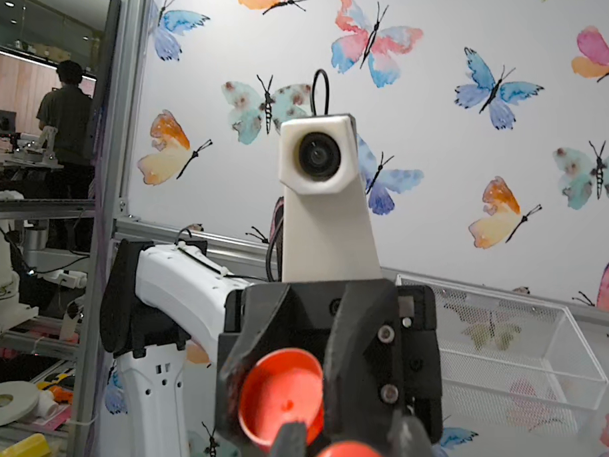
1. Checking: how far is the surface at (203, 32) from my camera right now?
69.6 cm from the camera.
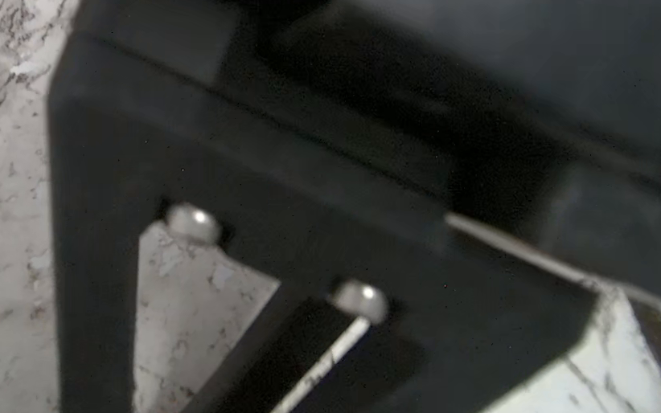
2. Checking: how far is the surface at (222, 329) from my camera right now?
13.8 cm from the camera.
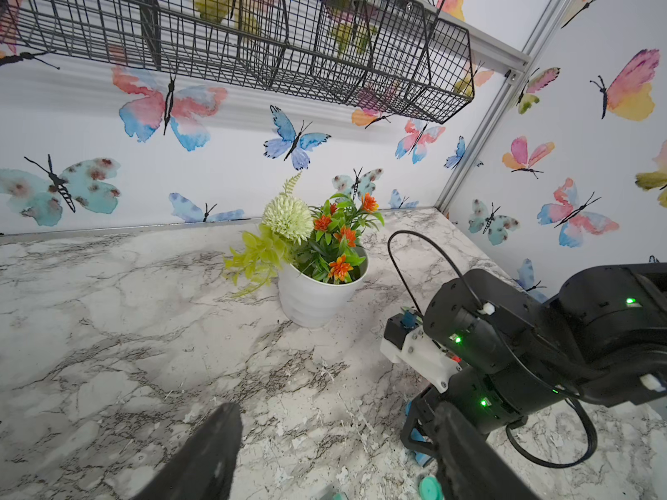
3. Checking: how far is the surface at (134, 410) from my camera right now?
29.6 cm from the camera.
